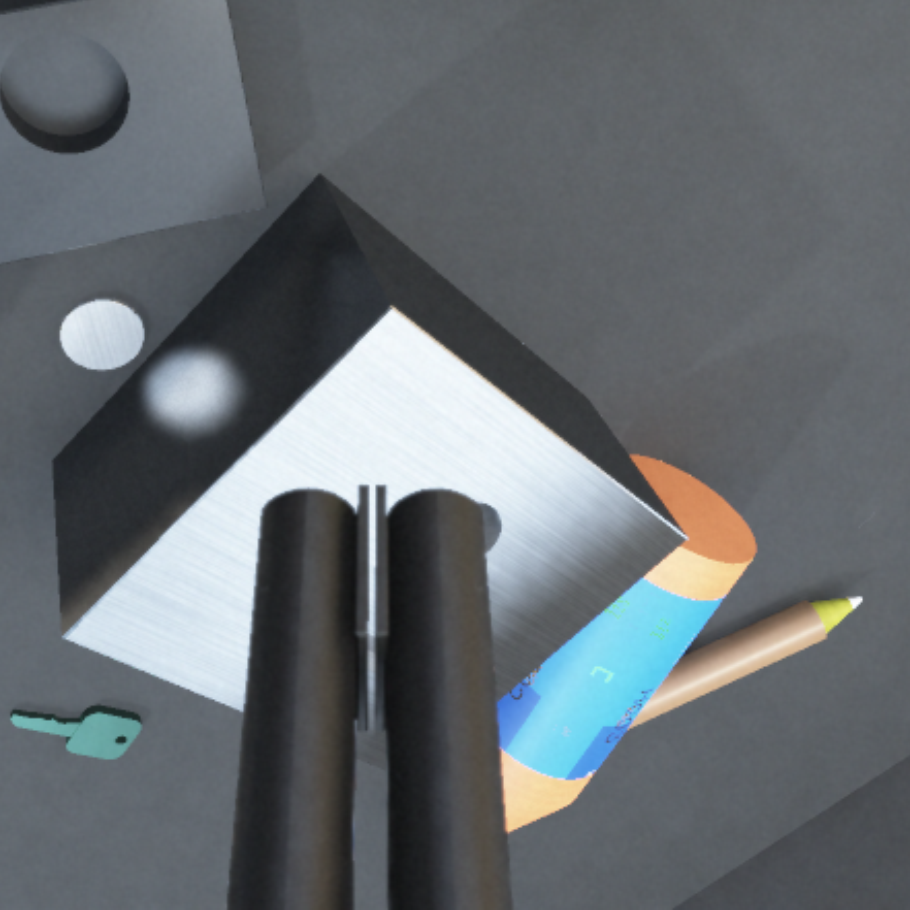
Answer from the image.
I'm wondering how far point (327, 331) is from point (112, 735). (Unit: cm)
19.4 cm
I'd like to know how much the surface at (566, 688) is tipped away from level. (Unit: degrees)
42 degrees
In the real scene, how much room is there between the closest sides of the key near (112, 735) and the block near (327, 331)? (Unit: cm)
6.9 cm
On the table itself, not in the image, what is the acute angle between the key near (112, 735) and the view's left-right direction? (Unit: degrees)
38 degrees
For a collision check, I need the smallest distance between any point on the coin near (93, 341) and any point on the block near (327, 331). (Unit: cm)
0.4 cm
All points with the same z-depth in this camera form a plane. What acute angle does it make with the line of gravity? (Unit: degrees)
48 degrees
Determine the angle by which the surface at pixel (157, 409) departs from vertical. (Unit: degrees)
0 degrees
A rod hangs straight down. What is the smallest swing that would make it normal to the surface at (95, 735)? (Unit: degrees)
0 degrees
